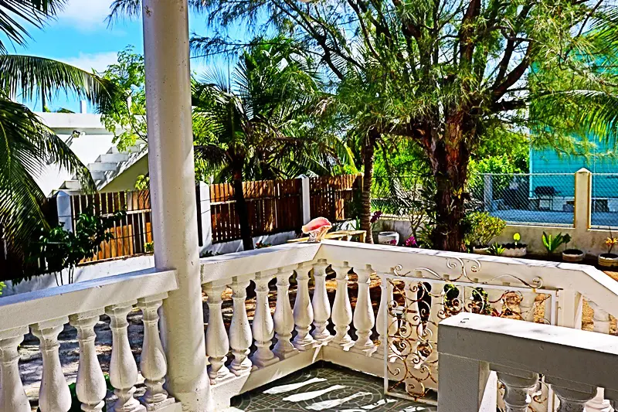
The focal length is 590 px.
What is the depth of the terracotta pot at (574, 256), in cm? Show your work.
Opposite edges: (561, 255), (584, 255)
Real span ≈ 38.7 cm
Apparent span = 584 - 561 = 23 px
Depth = focal length * real span / apparent span = 590 * 38.7 / 23 = 992.7 cm
